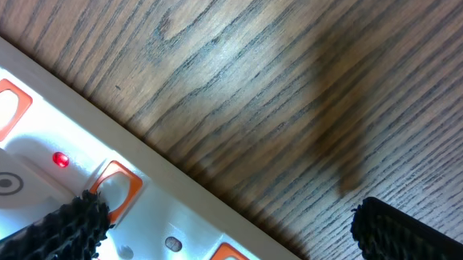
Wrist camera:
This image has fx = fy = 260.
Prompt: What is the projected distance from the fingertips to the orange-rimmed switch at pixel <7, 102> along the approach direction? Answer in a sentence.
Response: In the pointing direction, the distance still to close between the jaws and the orange-rimmed switch at pixel <7, 102> is 2.0 cm.

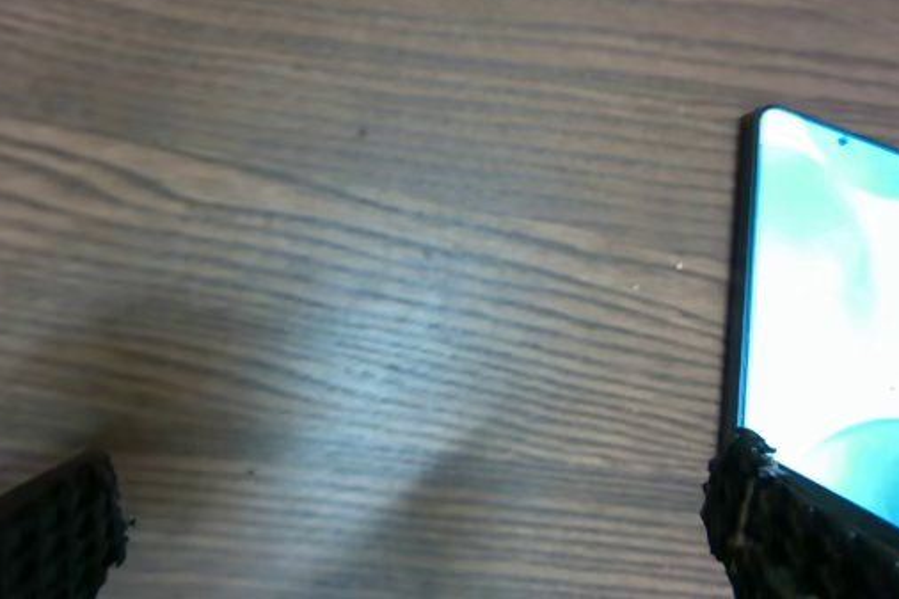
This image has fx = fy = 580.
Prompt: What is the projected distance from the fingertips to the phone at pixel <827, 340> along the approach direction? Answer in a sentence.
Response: In the pointing direction, the distance still to close between the jaws and the phone at pixel <827, 340> is 9.4 cm.

